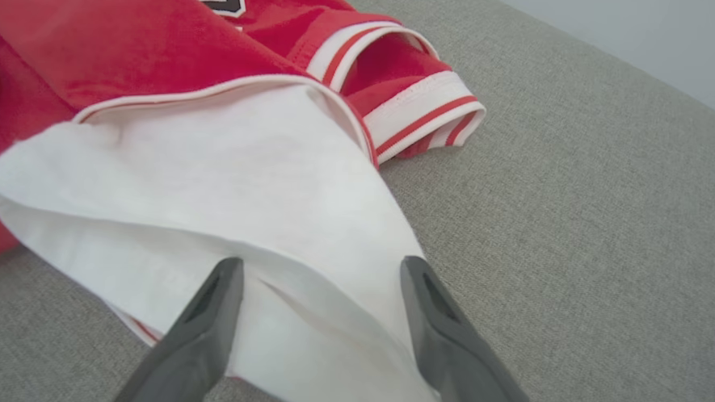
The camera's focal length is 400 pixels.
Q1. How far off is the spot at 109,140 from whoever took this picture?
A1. 11.1 centimeters

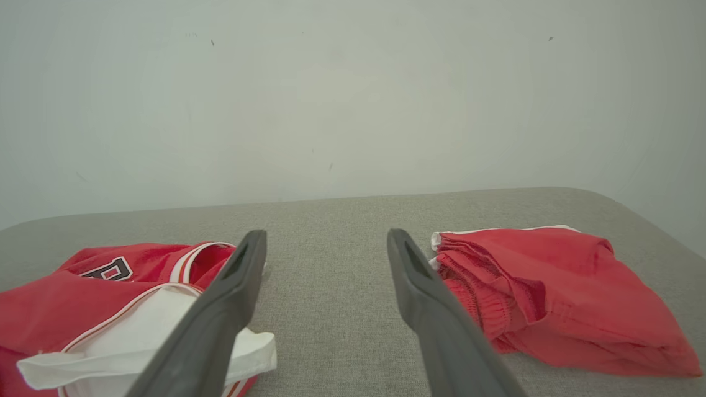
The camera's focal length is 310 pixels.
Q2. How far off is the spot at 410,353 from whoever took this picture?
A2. 21.6 centimeters

